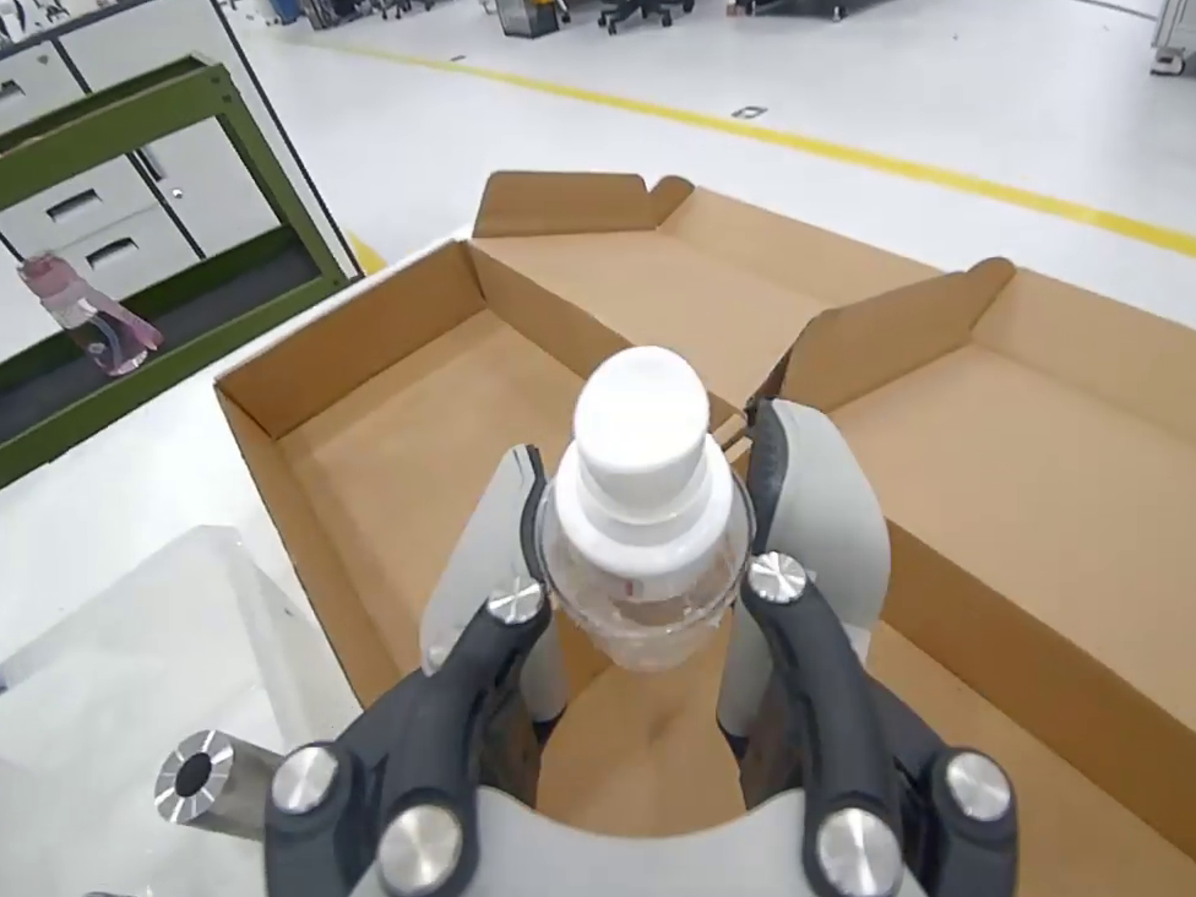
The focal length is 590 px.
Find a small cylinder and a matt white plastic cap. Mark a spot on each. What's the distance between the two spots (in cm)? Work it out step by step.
Small cylinder: at (215, 781), depth ≈ 23.4 cm
Matt white plastic cap: at (645, 488), depth ≈ 8.1 cm
Difference across the image ≈ 22.9 cm
Depth difference = 23.4 - 8.1 = 15.3 cm
Distance = √(difference across the image² + depth difference²) = √(22.9² + 15.3²) = 27.5 cm
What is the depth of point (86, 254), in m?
1.39
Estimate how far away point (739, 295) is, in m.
0.44
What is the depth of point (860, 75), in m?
2.19
